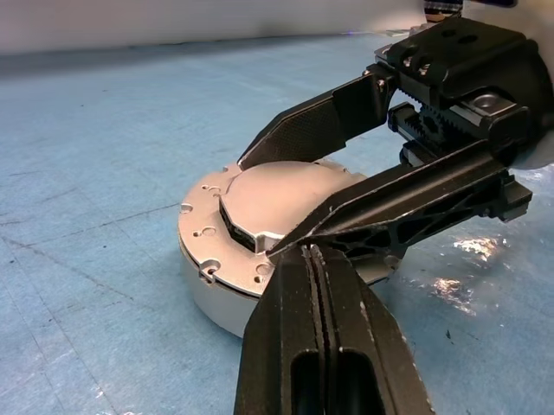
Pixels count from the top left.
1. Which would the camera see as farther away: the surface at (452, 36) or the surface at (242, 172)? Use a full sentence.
Depth comparison of the surface at (452, 36) and the surface at (242, 172): the farther is the surface at (242, 172).
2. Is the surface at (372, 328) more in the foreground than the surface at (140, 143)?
Yes
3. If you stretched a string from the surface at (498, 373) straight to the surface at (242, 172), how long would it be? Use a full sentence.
distance from the surface at (498, 373) to the surface at (242, 172) is roughly 128mm
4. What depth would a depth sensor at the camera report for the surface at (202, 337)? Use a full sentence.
Relative to the camera, the surface at (202, 337) sits at a depth of 134mm.
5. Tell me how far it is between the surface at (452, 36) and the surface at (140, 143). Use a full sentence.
The real-world distance between the surface at (452, 36) and the surface at (140, 143) is approximately 226mm.
